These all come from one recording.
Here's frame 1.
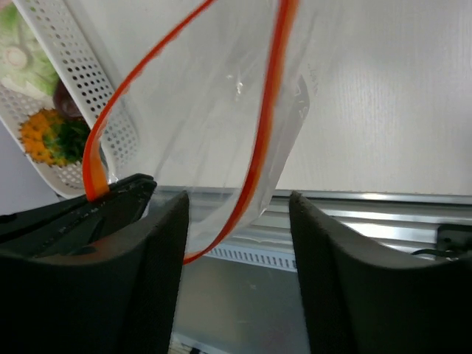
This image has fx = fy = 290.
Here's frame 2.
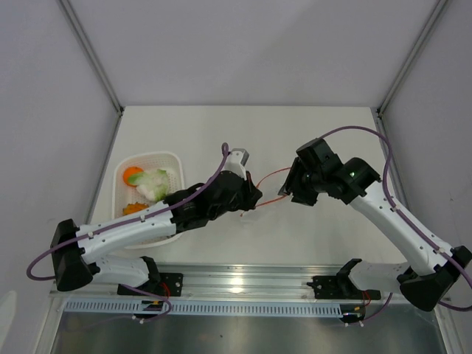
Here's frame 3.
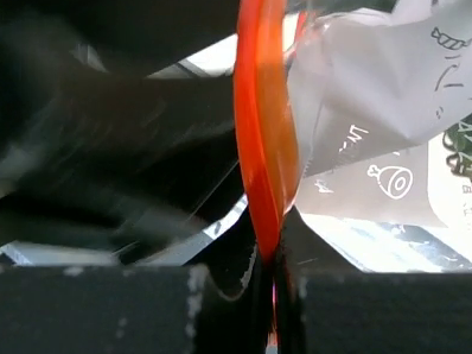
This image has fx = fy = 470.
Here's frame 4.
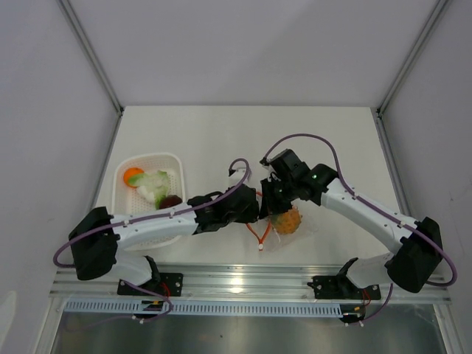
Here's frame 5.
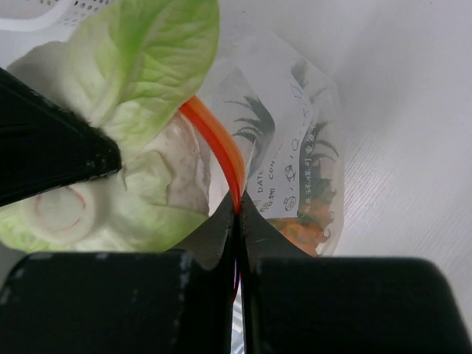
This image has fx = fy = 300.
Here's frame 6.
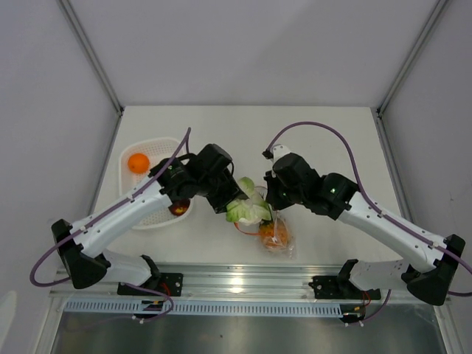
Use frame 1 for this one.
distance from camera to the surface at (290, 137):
380 mm
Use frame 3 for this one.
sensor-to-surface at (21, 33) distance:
93 mm
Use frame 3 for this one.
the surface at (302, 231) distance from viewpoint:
98 mm
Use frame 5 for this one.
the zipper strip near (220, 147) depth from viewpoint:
156 mm
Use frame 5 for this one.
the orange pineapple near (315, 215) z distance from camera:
312 mm
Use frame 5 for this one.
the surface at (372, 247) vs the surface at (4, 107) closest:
The surface at (4, 107)
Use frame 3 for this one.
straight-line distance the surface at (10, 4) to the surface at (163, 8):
55 mm
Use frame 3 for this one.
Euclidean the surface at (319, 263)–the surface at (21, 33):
74 mm
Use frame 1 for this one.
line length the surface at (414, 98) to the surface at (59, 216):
339 mm
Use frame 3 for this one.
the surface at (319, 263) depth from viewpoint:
81 mm
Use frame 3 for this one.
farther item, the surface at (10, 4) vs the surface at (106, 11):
The surface at (106, 11)
